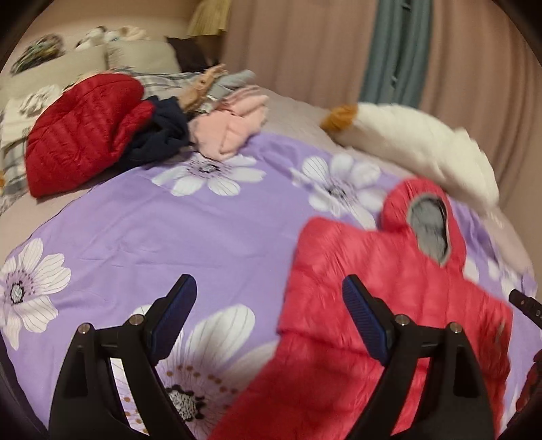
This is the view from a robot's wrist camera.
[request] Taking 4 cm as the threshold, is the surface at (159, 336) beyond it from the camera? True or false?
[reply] true
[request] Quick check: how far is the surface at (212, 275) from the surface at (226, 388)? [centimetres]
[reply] I get 12.8 cm.
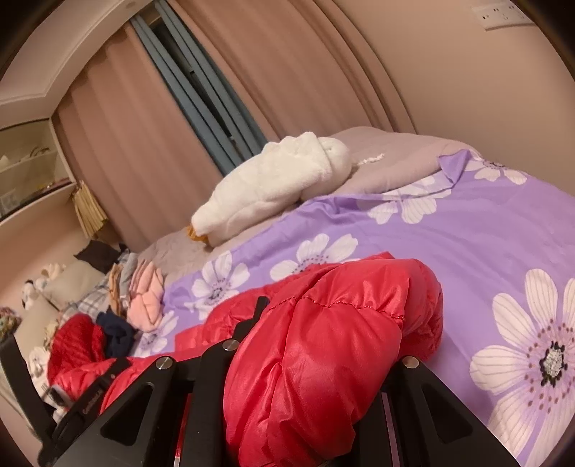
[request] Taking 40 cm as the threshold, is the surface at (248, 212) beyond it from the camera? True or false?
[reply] true
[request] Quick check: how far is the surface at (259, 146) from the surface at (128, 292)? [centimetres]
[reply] I get 97.1 cm.
